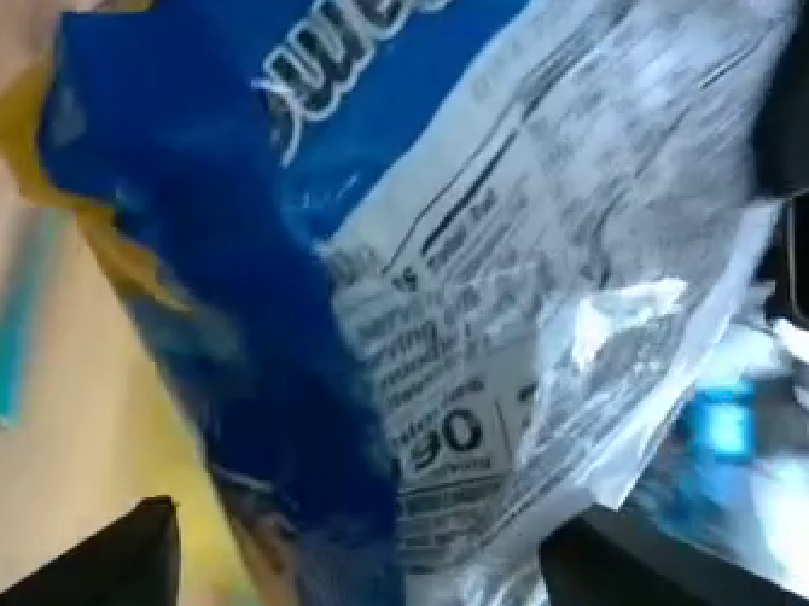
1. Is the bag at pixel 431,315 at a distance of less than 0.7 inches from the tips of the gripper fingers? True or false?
False.
